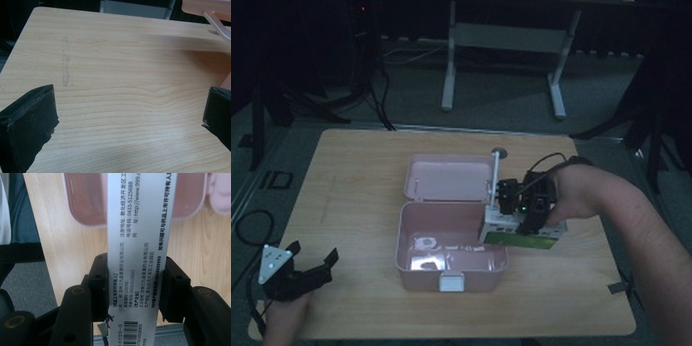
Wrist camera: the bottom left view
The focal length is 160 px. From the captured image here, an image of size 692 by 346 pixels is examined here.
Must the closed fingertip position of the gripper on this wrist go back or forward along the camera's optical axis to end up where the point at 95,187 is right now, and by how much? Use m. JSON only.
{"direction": "forward", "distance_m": 0.155}

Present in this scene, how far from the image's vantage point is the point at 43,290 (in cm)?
100.5

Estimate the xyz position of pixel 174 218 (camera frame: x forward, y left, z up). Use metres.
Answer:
(0.189, -0.071, 0.049)

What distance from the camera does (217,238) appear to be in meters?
0.339

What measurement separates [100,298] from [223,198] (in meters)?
0.225

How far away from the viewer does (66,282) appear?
0.342 m

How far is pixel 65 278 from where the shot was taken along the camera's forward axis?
33.9 centimetres

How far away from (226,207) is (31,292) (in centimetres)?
108.8

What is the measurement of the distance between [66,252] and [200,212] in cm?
28.2

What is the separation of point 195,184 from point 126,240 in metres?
0.171

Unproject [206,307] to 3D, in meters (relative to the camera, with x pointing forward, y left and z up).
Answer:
(0.061, -0.036, -0.019)

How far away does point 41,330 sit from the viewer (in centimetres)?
6.4

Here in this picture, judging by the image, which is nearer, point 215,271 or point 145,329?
point 145,329

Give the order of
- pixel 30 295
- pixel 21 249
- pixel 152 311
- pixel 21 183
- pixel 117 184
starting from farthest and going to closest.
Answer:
1. pixel 30 295
2. pixel 21 249
3. pixel 21 183
4. pixel 152 311
5. pixel 117 184

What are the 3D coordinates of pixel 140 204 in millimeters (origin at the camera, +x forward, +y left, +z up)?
(74, -12, 26)

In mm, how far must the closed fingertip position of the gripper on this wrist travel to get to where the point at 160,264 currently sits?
33

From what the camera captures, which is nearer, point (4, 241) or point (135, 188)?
point (135, 188)

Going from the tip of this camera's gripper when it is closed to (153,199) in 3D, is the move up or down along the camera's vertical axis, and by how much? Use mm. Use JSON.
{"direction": "up", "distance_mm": 36}

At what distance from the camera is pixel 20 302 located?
1.022 meters

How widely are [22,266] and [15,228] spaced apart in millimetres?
691

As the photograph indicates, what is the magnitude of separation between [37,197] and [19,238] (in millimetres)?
144

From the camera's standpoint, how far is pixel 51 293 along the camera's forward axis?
3.346ft

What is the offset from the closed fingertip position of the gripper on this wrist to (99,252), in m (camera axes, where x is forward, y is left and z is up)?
(0.212, 0.043, 0.023)

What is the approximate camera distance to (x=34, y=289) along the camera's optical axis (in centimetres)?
99.6

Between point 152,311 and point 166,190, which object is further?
point 152,311

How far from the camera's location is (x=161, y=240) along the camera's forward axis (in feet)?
0.260

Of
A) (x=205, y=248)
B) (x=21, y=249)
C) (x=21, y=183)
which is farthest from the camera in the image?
(x=21, y=249)
